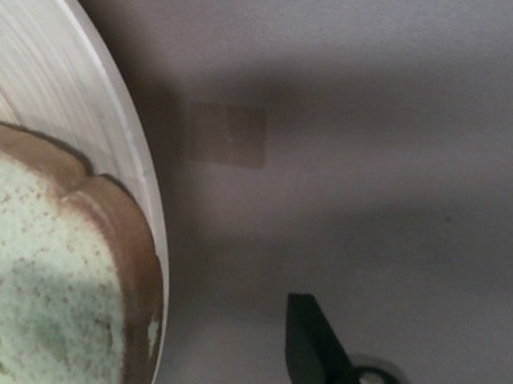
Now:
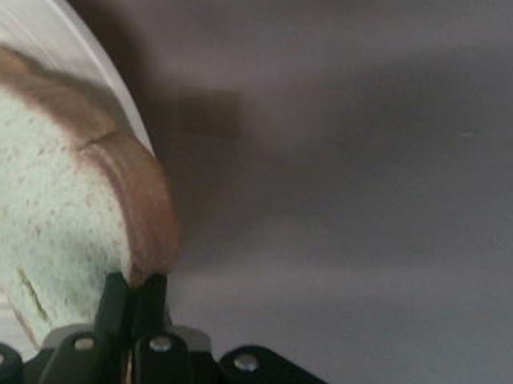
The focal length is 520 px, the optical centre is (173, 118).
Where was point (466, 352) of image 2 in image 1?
out of view
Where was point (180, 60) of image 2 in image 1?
[194, 70]
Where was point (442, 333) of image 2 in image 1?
out of view
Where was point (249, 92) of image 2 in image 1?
[279, 111]
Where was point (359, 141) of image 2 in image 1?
[418, 176]
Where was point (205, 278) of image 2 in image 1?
[211, 355]
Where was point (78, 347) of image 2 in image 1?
on the gripper
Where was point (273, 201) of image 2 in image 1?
[304, 253]
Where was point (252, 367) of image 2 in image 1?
on the gripper
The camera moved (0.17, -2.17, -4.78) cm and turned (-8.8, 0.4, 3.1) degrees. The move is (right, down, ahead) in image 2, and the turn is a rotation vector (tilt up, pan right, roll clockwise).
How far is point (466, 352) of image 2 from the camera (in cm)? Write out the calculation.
In image 1: out of view, so can't triangulate
Depth by eye ≈ 24.5 cm
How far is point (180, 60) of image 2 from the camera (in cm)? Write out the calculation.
In image 1: (194, 70)
Lens distortion: small
Corrected for the turn = (194, 70) rotated by (8.8, -0.4, -3.1) degrees = (186, -13)
Parallax in y = -13 - 60 = -73 px
Pixels from centre = -13 - 118 = -131 px
Depth = (focal length * move down - pixels from centre * move ahead) / parallax = (520 * (-2.17) - (-131) * (-4.78)) / (-73) = (-1128.4 - 626.18) / (-73) = -1754.58 / (-73) = 24.0 cm
